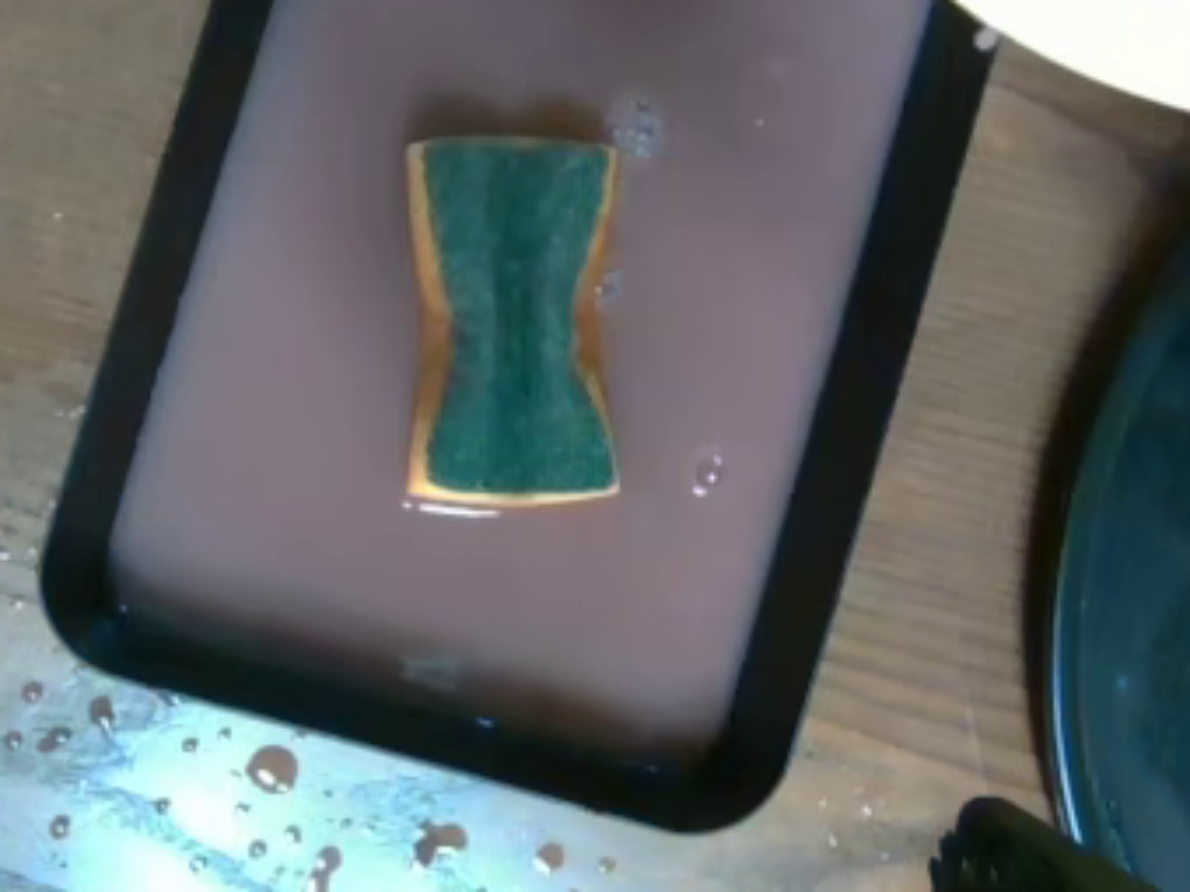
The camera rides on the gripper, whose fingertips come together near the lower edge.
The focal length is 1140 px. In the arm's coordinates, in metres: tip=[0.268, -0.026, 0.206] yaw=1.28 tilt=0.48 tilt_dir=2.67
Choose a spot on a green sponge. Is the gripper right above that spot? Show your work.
Green sponge: pixel (512, 194)
Where the gripper would land: (386, 590)
Offset right in the image ≈ 0.030 m
Offset up in the image ≈ 0.102 m
Image right, in the arm's axes = (cos(yaw), sin(yaw)) = (cos(1.28), sin(1.28)) = (0.287, 0.958)
Image up, in the arm's axes = (-sin(yaw), cos(yaw)) = (-0.958, 0.287)
Move = offset right × image right + offset up × image up = 0.030 × (0.287, 0.958) + 0.102 × (-0.958, 0.287) = (-0.089, 0.058) m
Target = tip + move = (0.268, -0.026) + (-0.089, 0.058) = (0.179, 0.032) m
Distance to move = √((-0.089)² + 0.058²) = 0.106 m
Lined up (within 0.02 m)? 0.106 ≥ 0.02, so no
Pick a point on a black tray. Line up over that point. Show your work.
Black tray: pixel (691, 799)
Where the gripper would land: (386, 590)
Offset right in the image ≈ 0.084 m
Offset up in the image ≈ -0.057 m
Image right, in the arm's axes = (cos(yaw), sin(yaw)) = (cos(1.28), sin(1.28)) = (0.287, 0.958)
Image up, in the arm's axes = (-sin(yaw), cos(yaw)) = (-0.958, 0.287)
Move = offset right × image right + offset up × image up = 0.084 × (0.287, 0.958) + (-0.057) × (-0.958, 0.287) = (0.079, 0.064) m
Target = tip + move = (0.268, -0.026) + (0.079, 0.064) = (0.347, 0.038) m
Distance to move = √(0.079² + 0.064²) = 0.102 m
Lined up before moving (within 0.02 m)? 0.102 ≥ 0.02, so no
